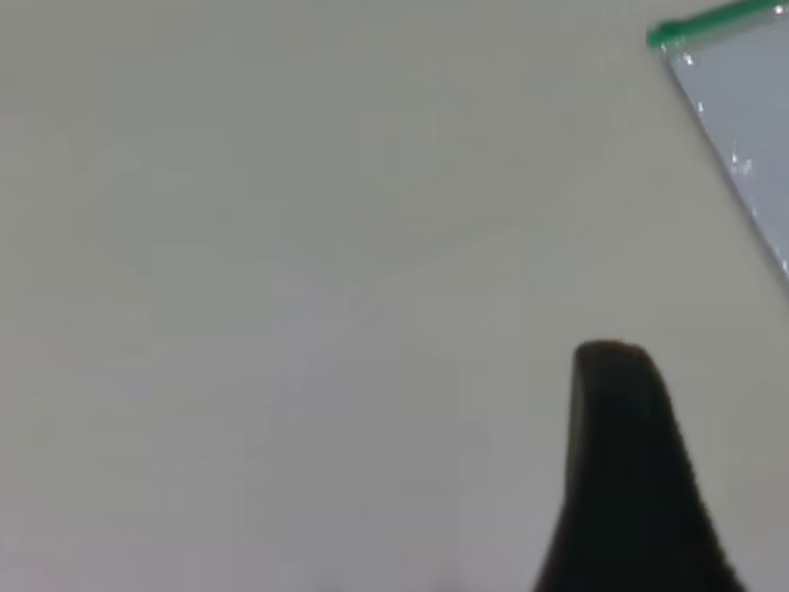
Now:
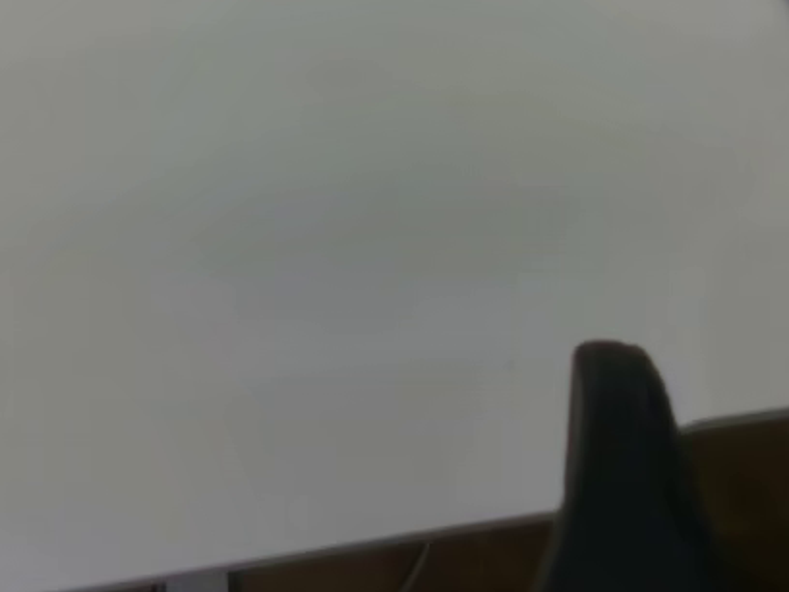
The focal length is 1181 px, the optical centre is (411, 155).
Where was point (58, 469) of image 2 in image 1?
out of view
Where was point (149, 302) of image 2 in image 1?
[242, 546]
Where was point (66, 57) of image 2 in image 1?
[162, 316]
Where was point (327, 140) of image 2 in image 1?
[384, 396]
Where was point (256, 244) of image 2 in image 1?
[327, 493]
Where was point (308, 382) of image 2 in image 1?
out of view
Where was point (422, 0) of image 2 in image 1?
[461, 262]
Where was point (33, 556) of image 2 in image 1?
out of view
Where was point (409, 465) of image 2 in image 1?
out of view
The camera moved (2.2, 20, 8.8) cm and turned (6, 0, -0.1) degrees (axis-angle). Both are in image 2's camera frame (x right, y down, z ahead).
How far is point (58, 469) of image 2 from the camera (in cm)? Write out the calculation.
Same point in image 1: out of view, so can't triangulate
Depth ~ 46.5 cm
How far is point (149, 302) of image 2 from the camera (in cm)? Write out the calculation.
Same point in image 1: (242, 546)
Lens distortion: small
Without the rotation = (242, 546) rotated by (-6, 0, 0.1) degrees = (234, 688)
Disparity in y = 688 - 302 = 386 px
Pixels from centre = 688 - 155 = 533 px
Depth = (focal length * move down - pixels from centre * move ahead) / disparity = (1181 * 20 - 533 * 8.8) / 386 = (23620 - 4690.4) / 386 = 18929.6 / 386 = 49.0 cm
